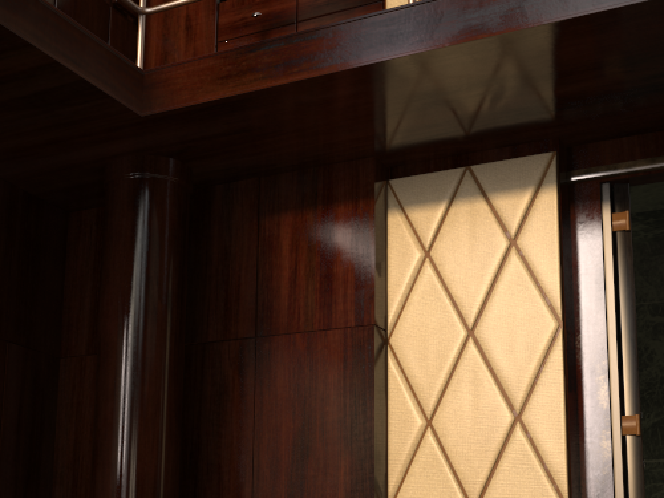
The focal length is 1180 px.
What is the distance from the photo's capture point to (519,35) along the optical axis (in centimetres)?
339

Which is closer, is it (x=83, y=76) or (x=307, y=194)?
(x=83, y=76)

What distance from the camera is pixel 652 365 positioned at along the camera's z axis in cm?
529

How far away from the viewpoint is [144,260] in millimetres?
4077

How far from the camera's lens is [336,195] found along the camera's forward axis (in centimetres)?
423

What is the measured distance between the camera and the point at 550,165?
403 cm

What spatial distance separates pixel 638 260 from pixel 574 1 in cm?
236

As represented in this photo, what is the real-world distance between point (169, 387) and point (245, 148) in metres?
0.87

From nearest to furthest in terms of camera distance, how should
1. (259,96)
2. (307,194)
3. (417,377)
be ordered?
1. (259,96)
2. (417,377)
3. (307,194)

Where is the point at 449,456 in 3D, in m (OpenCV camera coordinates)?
(0.38, 0.68, 3.88)

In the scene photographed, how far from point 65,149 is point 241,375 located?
1.01 metres

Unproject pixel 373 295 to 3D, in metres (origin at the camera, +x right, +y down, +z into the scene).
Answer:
(0.14, 0.16, 4.06)

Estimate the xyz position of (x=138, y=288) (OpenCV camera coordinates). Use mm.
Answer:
(-668, 136, 4045)

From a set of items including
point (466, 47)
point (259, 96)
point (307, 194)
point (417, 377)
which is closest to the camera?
point (466, 47)

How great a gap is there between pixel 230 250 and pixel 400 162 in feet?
2.27

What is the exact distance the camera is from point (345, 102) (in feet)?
12.4

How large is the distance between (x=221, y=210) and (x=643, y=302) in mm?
2061

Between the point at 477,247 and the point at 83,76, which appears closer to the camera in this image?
the point at 83,76

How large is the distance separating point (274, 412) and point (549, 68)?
57.4 inches

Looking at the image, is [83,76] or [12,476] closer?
[83,76]

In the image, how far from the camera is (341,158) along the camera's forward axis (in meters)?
4.23

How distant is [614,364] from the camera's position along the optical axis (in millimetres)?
3895

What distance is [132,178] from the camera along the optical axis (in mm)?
4171
